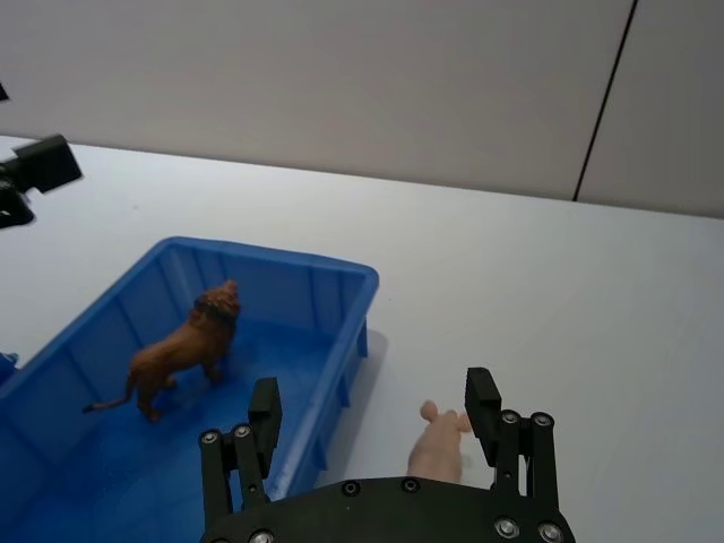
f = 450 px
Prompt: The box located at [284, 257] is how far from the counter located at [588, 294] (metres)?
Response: ~0.269 m

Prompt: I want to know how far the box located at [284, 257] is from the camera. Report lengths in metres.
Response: ~0.326 m

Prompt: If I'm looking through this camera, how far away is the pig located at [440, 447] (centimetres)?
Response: ~23.6 cm

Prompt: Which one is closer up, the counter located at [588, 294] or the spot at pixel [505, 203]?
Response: the counter located at [588, 294]

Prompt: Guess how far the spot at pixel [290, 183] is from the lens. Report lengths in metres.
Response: ~0.559 m

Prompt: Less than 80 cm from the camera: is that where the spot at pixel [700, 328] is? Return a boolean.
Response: true

